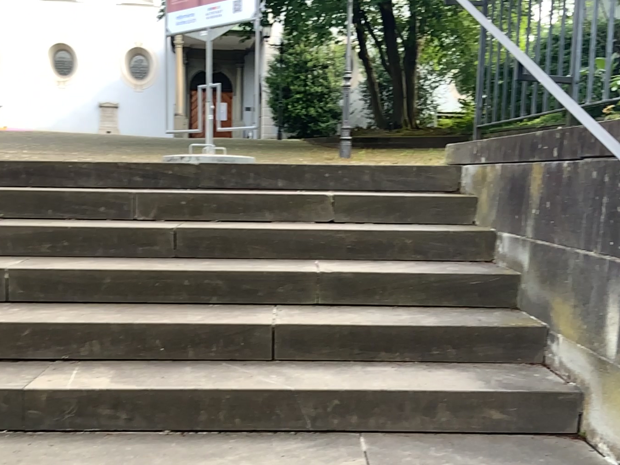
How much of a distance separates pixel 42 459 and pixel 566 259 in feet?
6.06

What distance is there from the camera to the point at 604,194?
237cm

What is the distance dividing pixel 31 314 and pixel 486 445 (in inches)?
69.7

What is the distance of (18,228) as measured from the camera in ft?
11.2

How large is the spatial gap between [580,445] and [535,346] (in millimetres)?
475

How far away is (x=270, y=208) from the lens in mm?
3683

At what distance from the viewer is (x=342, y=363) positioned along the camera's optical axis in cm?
259

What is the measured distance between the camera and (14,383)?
2.46m

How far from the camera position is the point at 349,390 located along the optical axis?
2442 millimetres

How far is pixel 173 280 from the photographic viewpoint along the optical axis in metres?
3.09

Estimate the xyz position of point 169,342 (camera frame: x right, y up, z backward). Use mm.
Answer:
(-516, -406, -2703)

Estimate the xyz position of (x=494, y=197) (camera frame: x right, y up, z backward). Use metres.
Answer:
(0.84, 0.16, -3.39)

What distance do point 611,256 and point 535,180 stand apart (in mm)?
668

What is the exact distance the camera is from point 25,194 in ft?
12.6

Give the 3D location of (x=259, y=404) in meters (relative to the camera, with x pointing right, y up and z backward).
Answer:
(-0.17, -0.57, -2.41)

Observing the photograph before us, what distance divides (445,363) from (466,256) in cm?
81

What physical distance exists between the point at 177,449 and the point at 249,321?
656mm

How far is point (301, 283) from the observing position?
10.1 ft
